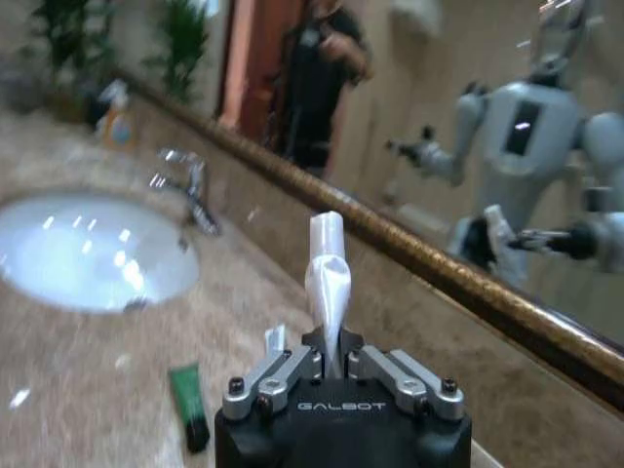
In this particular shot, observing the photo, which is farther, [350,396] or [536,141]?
[536,141]

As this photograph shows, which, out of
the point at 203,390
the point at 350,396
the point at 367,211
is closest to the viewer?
the point at 350,396

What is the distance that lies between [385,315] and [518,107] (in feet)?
2.787

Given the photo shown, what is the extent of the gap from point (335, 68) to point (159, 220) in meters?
1.193

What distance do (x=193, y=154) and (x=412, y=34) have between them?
6.993 feet

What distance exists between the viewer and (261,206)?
75.9cm

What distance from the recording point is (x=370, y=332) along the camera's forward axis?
0.562 meters

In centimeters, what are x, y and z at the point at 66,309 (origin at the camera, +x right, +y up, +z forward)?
(-35.3, -7.4, 44.6)

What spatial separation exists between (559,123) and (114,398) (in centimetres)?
123.5

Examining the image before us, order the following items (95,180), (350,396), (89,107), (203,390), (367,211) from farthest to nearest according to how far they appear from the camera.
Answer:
(89,107) > (95,180) > (367,211) > (203,390) > (350,396)

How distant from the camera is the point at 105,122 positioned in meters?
1.083

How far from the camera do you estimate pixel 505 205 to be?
1.051 m

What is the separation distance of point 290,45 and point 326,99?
279 mm

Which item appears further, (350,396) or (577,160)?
(577,160)

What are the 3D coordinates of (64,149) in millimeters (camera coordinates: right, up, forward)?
(-747, 201, 938)

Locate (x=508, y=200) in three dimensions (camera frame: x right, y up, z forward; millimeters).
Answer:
(643, 99, 1051)

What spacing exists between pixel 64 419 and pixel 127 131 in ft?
3.105

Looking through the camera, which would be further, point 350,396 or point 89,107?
point 89,107

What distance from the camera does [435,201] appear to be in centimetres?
241.4

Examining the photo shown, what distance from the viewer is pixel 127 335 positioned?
437 mm

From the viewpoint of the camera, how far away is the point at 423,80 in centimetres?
258.9

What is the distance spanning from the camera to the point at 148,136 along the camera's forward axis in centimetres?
119.2

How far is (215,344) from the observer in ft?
1.554
